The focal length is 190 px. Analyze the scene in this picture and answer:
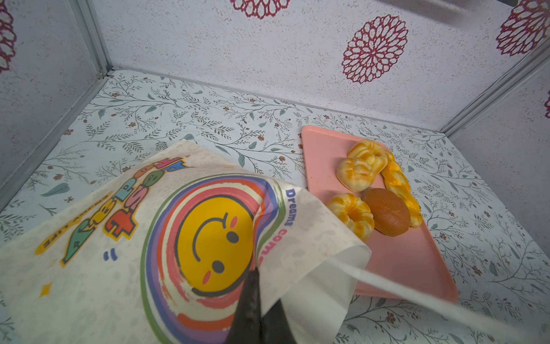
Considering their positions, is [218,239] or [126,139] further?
[126,139]

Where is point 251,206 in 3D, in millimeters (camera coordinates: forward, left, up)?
(127, 5, -22)

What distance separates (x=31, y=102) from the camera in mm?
370

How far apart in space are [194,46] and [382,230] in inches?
24.27

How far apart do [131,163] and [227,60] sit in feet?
1.22

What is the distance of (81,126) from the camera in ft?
1.26

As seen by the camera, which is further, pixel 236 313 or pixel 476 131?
pixel 476 131

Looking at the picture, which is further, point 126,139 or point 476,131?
point 476,131

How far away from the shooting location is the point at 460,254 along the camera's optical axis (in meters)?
0.42

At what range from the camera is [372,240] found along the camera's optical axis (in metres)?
0.38

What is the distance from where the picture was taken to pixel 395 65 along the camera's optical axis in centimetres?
57.8

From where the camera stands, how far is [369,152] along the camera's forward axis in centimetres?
47.3

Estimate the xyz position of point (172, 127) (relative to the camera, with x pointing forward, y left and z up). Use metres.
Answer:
(0.438, 0.194, 0.091)

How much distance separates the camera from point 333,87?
24.67 inches

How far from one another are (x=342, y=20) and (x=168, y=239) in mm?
607

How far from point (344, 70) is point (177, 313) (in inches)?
26.58

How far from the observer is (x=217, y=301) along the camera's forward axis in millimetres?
100
